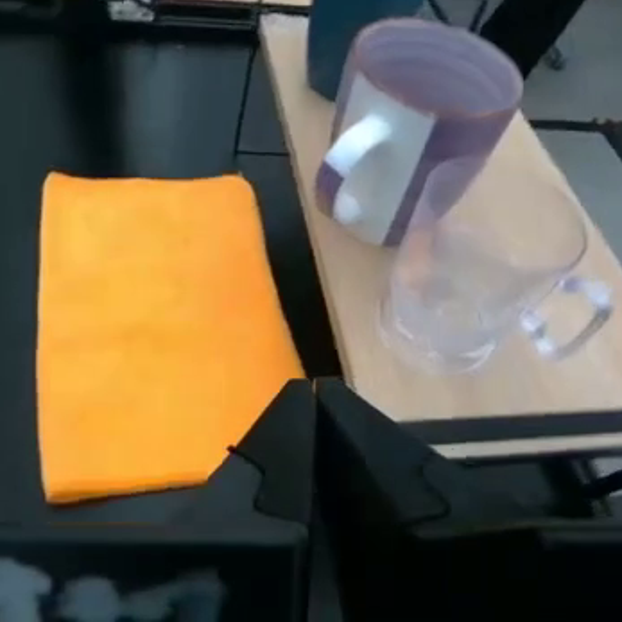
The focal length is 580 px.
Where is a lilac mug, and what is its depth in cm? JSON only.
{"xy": [432, 85], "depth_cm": 31.1}
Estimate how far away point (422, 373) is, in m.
0.300
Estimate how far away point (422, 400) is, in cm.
29.0
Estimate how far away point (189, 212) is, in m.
0.538
